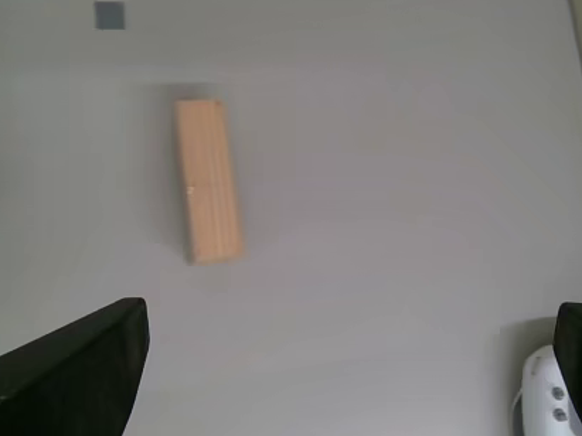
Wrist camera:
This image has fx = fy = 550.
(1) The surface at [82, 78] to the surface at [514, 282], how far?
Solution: 44.4 centimeters.
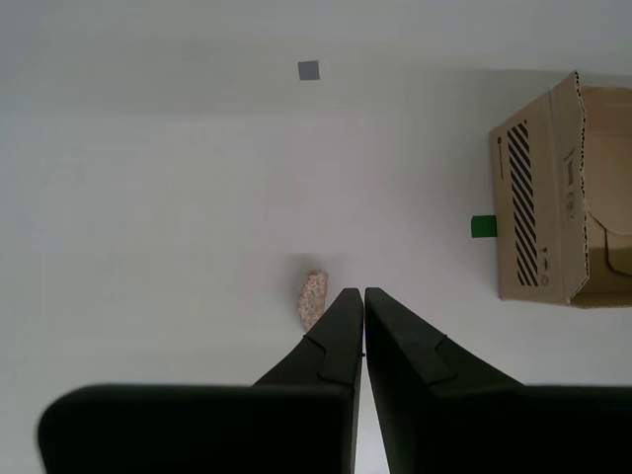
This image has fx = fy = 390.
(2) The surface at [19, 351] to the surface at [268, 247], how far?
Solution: 27.7 centimeters.
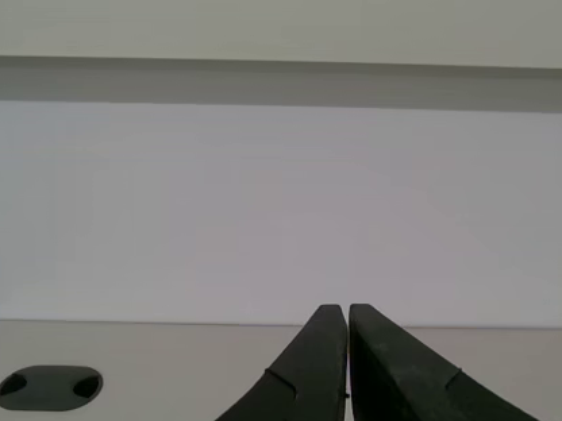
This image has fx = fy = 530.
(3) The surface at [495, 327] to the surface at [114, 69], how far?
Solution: 48.7 centimeters.
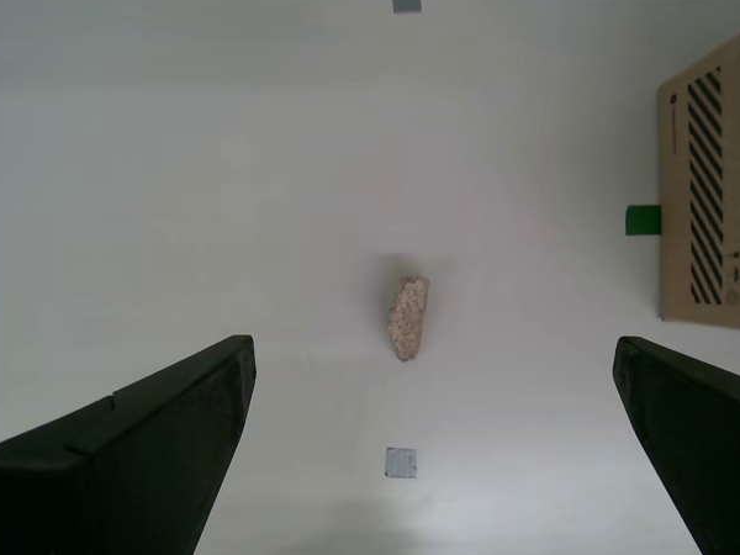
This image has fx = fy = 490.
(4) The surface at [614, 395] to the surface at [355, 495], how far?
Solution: 23.0 centimeters.
